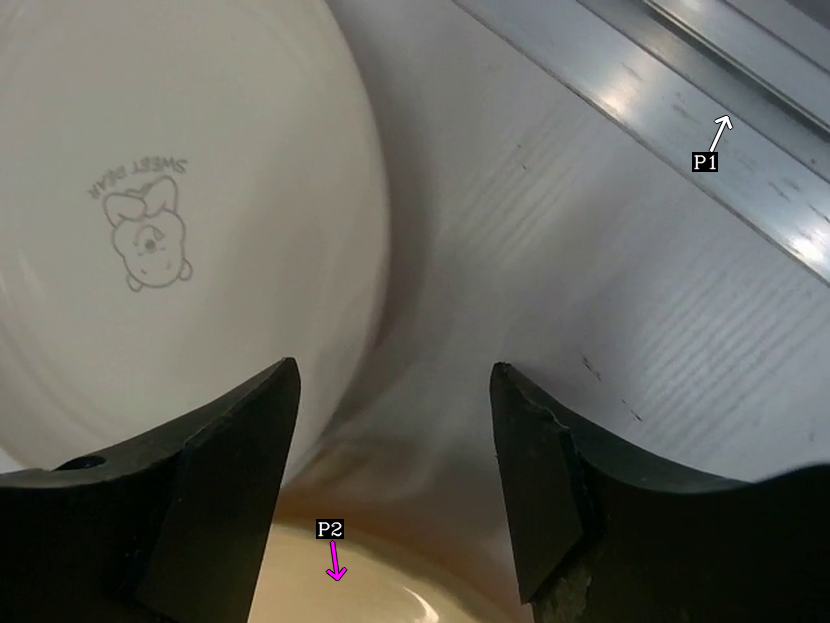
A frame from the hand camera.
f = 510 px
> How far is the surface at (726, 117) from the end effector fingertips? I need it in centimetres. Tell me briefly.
Roughly 10.9cm.
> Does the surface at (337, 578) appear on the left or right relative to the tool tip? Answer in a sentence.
I'm going with left.
